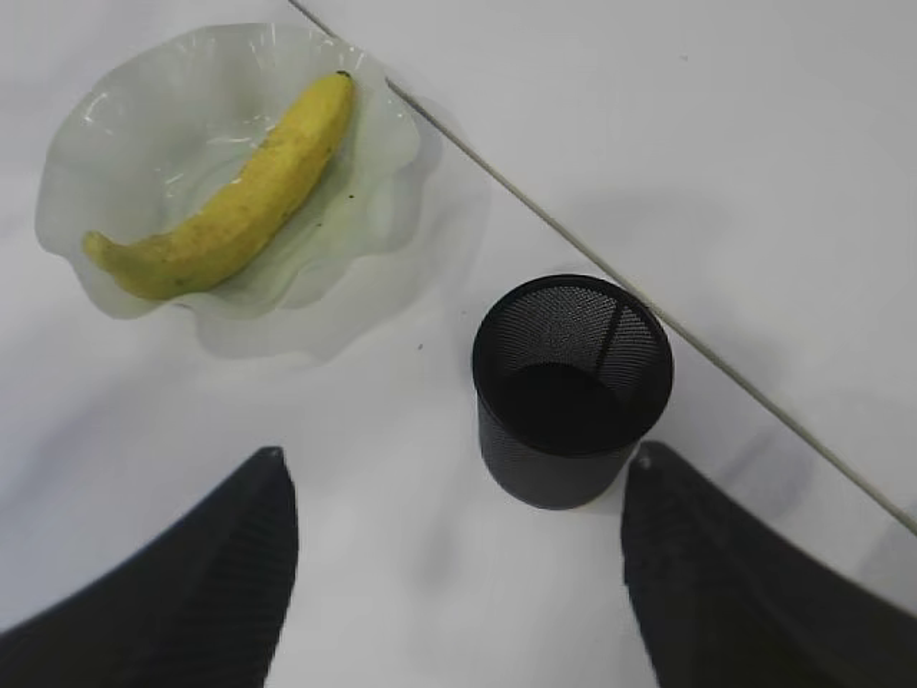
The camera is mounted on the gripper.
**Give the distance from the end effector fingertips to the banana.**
34.3 cm.

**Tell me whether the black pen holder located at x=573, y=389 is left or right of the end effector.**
Right.

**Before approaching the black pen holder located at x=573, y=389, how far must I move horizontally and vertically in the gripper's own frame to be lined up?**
Right: 7.0 cm / down: 12.4 cm.

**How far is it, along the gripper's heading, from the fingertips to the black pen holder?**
23.5 cm.

